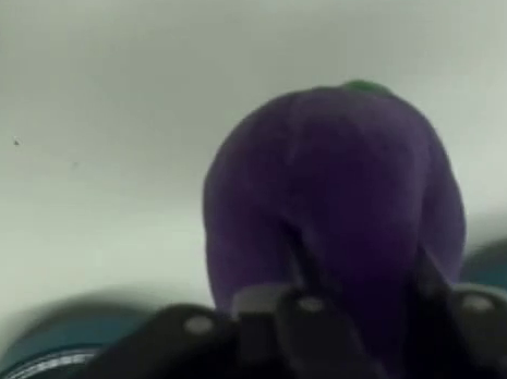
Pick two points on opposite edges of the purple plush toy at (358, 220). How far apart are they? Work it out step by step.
Physical span ≈ 5.3 cm
Edge pixels: (212, 164), (460, 259)
Apparent span = √((460 - 212)² + (259 - 164)²) = 266 px
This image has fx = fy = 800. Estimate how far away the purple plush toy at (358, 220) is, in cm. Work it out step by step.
Distance from the camera = focal length × physical span / apparent span = 800 × 5.3 / 266 = 15.9 cm
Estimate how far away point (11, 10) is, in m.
0.257
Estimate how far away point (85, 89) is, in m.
0.266
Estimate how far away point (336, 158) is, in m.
0.149
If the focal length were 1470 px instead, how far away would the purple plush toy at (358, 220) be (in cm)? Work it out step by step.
Distance from the camera = focal length × physical span / apparent span = 1470 × 5.3 / 266 = 29.3 cm
